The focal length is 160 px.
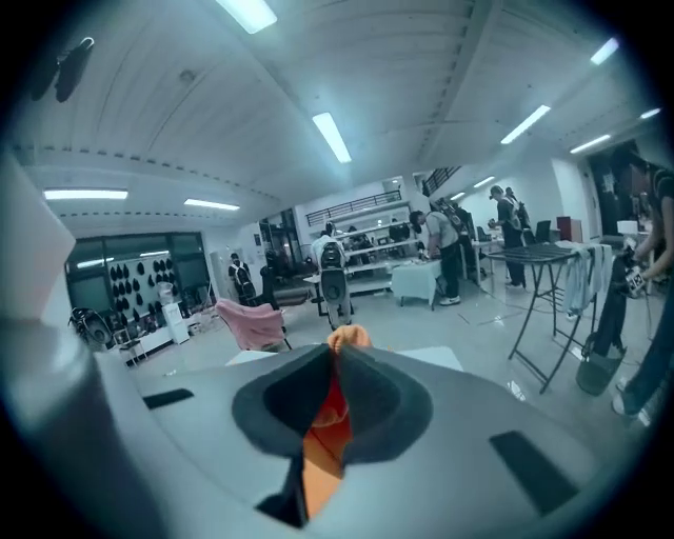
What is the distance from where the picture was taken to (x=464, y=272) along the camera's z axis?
2.75m

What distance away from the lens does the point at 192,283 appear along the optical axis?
131.09 inches

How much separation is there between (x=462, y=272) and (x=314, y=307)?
10.814 feet

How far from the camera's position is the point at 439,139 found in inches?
79.79

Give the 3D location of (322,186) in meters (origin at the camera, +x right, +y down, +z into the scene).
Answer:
(-0.314, -2.038, 3.774)

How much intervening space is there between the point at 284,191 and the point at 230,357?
359.4cm

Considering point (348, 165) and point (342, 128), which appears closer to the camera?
point (342, 128)

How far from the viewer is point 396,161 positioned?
308.0 centimetres

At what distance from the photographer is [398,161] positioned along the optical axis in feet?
10.11

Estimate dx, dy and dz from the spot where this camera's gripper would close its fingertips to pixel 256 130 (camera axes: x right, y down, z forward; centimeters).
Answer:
(-100.1, -181.1, 142.2)

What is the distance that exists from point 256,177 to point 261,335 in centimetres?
282.8

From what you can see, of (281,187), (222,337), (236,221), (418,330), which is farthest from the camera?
(236,221)

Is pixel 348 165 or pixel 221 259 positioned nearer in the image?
pixel 348 165

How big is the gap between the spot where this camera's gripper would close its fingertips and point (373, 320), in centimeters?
233.2

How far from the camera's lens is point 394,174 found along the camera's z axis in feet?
11.27

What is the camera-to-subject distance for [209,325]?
3076mm

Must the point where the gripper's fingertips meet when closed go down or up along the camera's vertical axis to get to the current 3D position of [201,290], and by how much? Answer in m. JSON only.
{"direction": "down", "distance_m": 0.579}

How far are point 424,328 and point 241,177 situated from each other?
3837 millimetres

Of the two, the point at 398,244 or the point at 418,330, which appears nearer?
the point at 418,330

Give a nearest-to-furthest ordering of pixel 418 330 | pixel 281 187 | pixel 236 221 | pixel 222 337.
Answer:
pixel 418 330 → pixel 222 337 → pixel 281 187 → pixel 236 221

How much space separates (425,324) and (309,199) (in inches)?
164.88

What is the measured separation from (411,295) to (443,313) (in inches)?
21.04

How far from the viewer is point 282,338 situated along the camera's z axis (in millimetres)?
1805

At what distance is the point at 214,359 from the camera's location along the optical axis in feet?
5.92

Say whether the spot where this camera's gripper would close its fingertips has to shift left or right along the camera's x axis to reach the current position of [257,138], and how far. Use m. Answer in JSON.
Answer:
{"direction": "left", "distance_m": 1.054}

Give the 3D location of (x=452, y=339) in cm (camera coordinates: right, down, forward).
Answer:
(122.4, 76.0, 135.0)

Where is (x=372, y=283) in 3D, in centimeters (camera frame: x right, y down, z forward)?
(86.9, 39.4, 363.9)
